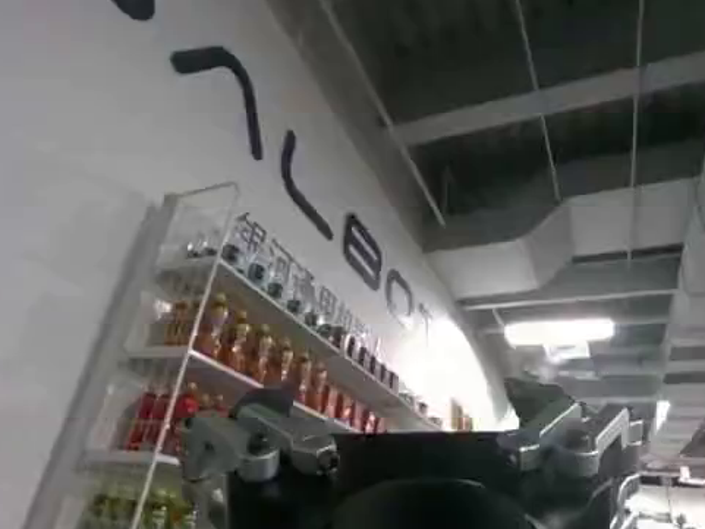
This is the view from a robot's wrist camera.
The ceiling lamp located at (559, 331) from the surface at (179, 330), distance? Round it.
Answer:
3.8 metres
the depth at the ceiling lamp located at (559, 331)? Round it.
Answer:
4.3 metres
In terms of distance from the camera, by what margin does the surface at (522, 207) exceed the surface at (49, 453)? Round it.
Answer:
2.4 metres
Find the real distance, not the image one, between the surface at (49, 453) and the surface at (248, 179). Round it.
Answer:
1.2 metres
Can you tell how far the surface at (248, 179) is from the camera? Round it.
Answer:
2.0 metres
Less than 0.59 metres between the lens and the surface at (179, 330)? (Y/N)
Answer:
N
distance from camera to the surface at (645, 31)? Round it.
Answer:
2.5 metres
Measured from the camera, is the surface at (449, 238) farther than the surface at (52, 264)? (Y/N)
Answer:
Y
